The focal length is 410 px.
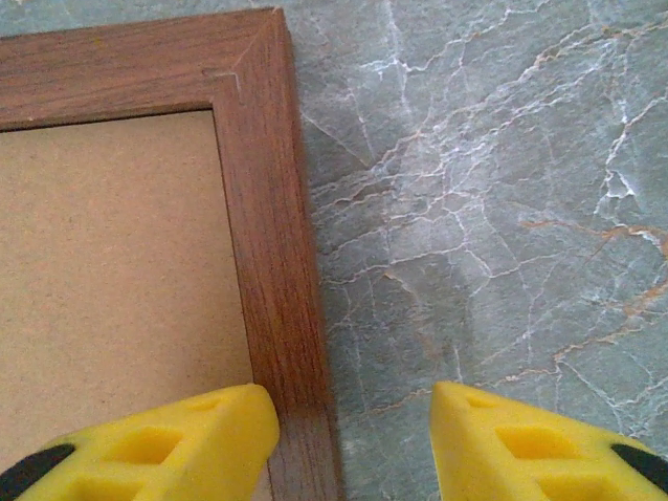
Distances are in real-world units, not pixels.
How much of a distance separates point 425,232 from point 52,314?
0.091 m

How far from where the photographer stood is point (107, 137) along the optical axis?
89 millimetres

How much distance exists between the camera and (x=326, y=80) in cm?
8.9

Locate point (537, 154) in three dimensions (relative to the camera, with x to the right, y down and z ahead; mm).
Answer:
(46, -22, 92)

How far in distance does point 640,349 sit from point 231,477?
10.1 cm

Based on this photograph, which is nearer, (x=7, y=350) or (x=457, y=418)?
(x=457, y=418)

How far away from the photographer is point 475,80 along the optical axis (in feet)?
0.291

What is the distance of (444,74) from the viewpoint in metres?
0.088

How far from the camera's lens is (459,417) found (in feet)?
0.241

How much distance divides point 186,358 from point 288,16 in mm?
81

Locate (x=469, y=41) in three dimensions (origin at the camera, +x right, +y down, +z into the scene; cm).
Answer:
(2.9, -4.5, 8.7)

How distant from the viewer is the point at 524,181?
0.093m

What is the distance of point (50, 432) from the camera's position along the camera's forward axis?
106 mm

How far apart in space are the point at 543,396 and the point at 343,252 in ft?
0.211

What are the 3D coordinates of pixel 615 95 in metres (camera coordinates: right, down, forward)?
(0.062, -0.034, 0.089)

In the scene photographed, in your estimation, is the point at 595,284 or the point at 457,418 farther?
the point at 595,284

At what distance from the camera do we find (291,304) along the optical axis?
8.5cm

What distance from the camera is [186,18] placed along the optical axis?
80mm

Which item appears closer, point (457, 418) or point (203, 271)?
point (457, 418)

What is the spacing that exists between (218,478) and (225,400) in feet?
0.045

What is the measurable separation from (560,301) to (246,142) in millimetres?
82
